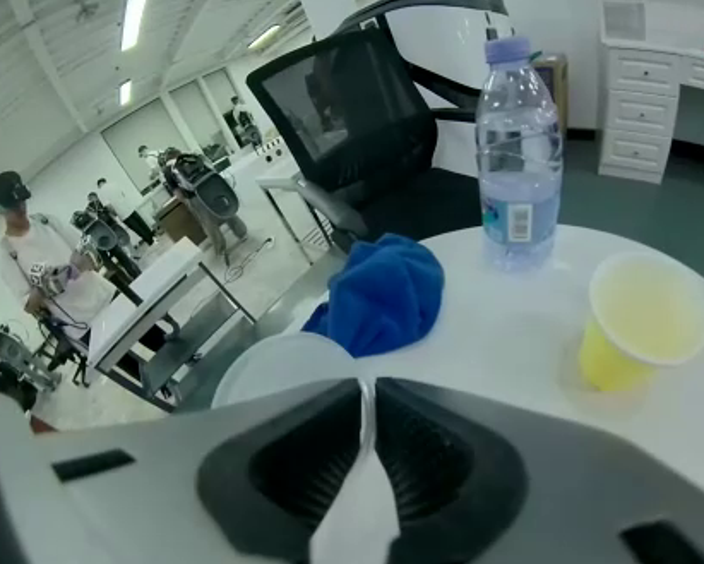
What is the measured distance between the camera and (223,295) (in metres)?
1.349

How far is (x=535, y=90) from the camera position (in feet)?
0.382

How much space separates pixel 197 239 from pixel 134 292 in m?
2.275

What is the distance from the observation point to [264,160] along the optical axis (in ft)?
10.901

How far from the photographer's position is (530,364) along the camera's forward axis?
0.541 ft

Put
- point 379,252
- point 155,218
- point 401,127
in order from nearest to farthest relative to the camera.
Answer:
point 379,252 < point 401,127 < point 155,218

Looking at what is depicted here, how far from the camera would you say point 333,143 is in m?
0.653

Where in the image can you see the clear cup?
(274, 366)

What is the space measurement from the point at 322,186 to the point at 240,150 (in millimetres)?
6046

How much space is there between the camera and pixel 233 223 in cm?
267.2

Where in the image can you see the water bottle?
(516, 160)

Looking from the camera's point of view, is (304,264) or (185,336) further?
(304,264)

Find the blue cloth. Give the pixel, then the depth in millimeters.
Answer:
(379, 297), 221 millimeters

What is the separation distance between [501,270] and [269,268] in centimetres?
202.3

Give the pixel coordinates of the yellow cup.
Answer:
[643, 311]

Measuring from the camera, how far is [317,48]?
587 millimetres

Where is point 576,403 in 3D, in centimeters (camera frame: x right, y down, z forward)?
(15.0, 8.8, 13.3)

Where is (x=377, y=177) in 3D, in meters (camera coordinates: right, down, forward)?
(0.080, -0.330, 0.767)

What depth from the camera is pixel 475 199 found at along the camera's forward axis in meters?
0.651

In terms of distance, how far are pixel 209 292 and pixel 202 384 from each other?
1.193 meters

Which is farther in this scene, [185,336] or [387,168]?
[185,336]
